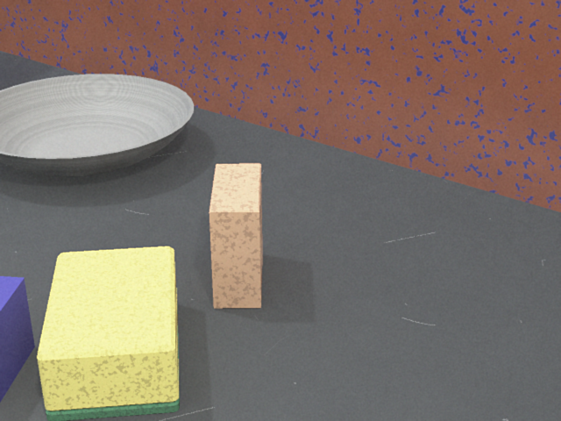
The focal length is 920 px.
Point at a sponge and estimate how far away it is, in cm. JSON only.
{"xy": [111, 335], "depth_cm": 45.8}
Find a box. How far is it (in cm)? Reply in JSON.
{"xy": [237, 236], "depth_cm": 52.9}
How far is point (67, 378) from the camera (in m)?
0.450
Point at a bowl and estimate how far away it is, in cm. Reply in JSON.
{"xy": [88, 123], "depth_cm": 80.3}
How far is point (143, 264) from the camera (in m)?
0.519
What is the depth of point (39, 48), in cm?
118.0
